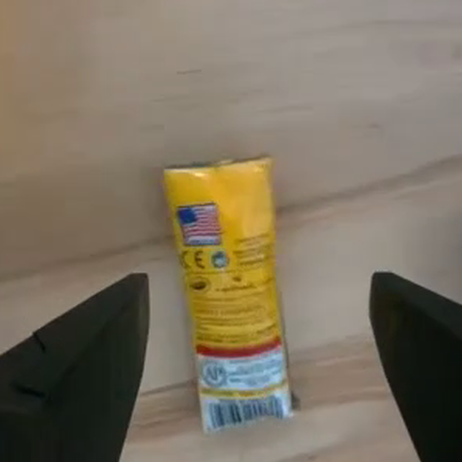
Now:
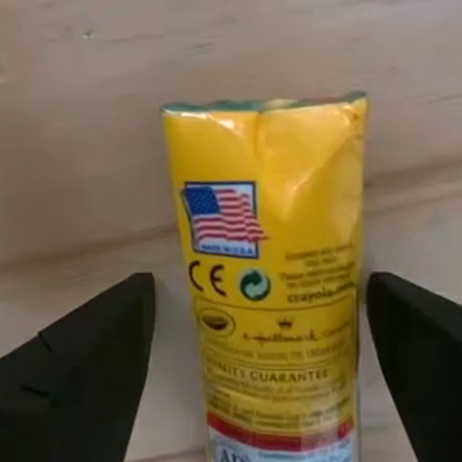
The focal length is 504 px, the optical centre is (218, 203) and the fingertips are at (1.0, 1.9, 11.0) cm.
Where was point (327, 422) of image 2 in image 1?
[266, 337]
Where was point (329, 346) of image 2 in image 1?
[262, 291]
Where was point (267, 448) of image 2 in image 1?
[233, 357]
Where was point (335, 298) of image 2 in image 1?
[263, 263]
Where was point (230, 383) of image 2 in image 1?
[209, 321]
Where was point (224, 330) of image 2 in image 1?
[203, 289]
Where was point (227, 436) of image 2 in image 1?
[209, 356]
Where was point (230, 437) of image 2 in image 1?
[211, 356]
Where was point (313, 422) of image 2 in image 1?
[258, 337]
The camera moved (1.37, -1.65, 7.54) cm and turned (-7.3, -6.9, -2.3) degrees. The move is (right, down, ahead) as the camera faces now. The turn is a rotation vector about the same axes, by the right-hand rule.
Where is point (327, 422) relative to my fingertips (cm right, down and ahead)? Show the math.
Same point in image 1: (266, 337)
Lens distortion: small
With the camera's turn undone = (266, 337) rotated by (7.3, 6.9, 2.3) degrees = (322, 275)
Disparity in y = 275 − 422 = -147 px
Pixels from centre = 275 − 203 = 72 px
Depth = (focal length × move down − pixels from centre × move ahead) / disparity = (504 × (-1.65) − 72 × 7.54) / (-147) = (-831.6 − 542.88) / (-147) = -1374.48 / (-147) = 9.4 cm
Right of the camera = (x − centre x) × depth / focal length = (327 − 218) × 9.4 / 504 = 2.0 cm
Down from the camera = (y − centre y) × depth / focal length = (422 − 203) × 9.4 / 504 = 4.1 cm
From the fingertips = (right, down, depth) − fingertips = (2.0, 4.1, 9.4) − (1.0, 1.9, 11.0) = (1.0, 2.2, -1.6) cm
Would the fingertips close on that exact spot? maybe
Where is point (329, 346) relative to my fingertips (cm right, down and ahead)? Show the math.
Same point in image 1: (262, 291)
Lens distortion: small
With the camera's turn undone = (262, 291) rotated by (7.3, 6.9, 2.3) degrees = (321, 230)
Disparity in y = 230 − 346 = -116 px
Pixels from centre = 230 − 203 = 27 px
Depth = (focal length × move down − pixels from centre × move ahead) / disparity = (504 × (-1.65) − 27 × 7.54) / (-116) = (-831.6 − 203.58) / (-116) = -1035.18 / (-116) = 8.9 cm
Right of the camera = (x − centre x) × depth / focal length = (329 − 218) × 8.9 / 504 = 2.0 cm
Down from the camera = (y − centre y) × depth / focal length = (346 − 203) × 8.9 / 504 = 2.5 cm
From the fingertips = (right, down, depth) − fingertips = (2.0, 2.5, 8.9) − (1.0, 1.9, 11.0) = (1.0, 0.6, -2.1) cm
Would the fingertips close on that exact spot? yes
